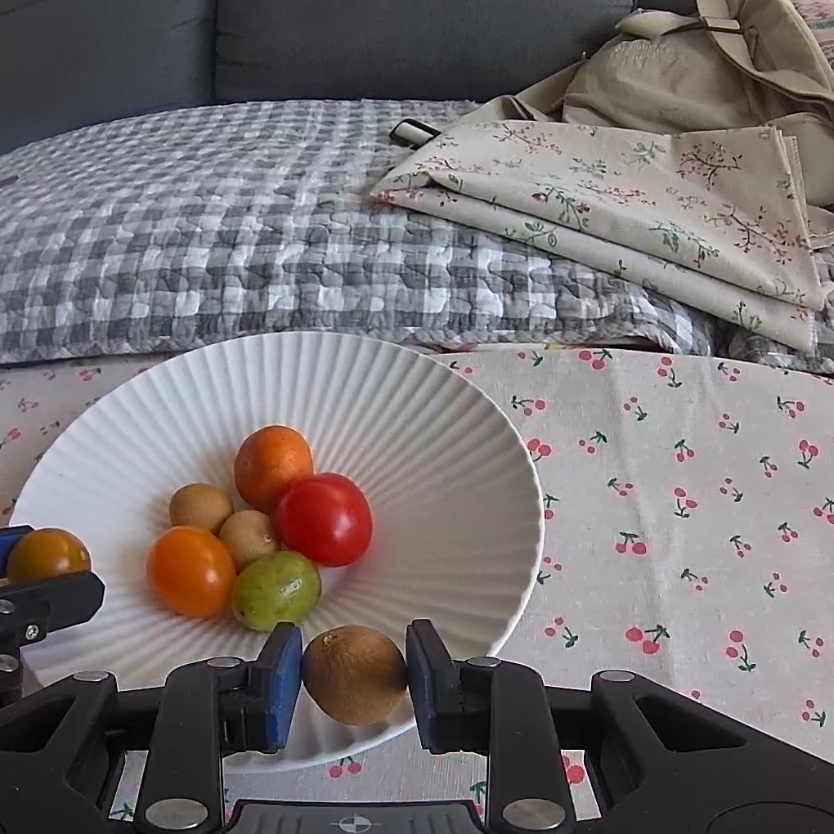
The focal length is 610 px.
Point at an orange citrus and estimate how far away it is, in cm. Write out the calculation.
Position in the image: (273, 463)
Edge pixels: (240, 496), (302, 434)
Span in pixels = sqrt((302 - 240)^2 + (496 - 434)^2) = 88 px
Actual span ≈ 3.7 cm
Depth = focal length * actual span / span in pixels = 610 * 3.7 / 88 = 25.6 cm
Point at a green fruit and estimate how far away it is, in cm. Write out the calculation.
Position in the image: (275, 591)
Edge pixels: (243, 625), (308, 560)
Span in pixels = sqrt((308 - 243)^2 + (625 - 560)^2) = 92 px
Actual span ≈ 3.4 cm
Depth = focal length * actual span / span in pixels = 610 * 3.4 / 92 = 22.5 cm
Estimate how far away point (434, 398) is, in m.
0.270
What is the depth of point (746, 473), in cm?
26.4
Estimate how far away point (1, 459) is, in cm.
32.4
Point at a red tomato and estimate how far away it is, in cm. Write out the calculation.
Position in the image: (322, 518)
Edge pixels: (282, 494), (371, 542)
Span in pixels = sqrt((371 - 282)^2 + (542 - 494)^2) = 101 px
Actual span ≈ 3.9 cm
Depth = focal length * actual span / span in pixels = 610 * 3.9 / 101 = 23.6 cm
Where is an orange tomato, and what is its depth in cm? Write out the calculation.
Position in the image: (191, 571)
Edge pixels: (179, 615), (201, 528)
Span in pixels = sqrt((201 - 179)^2 + (615 - 528)^2) = 90 px
Actual span ≈ 3.4 cm
Depth = focal length * actual span / span in pixels = 610 * 3.4 / 90 = 23.0 cm
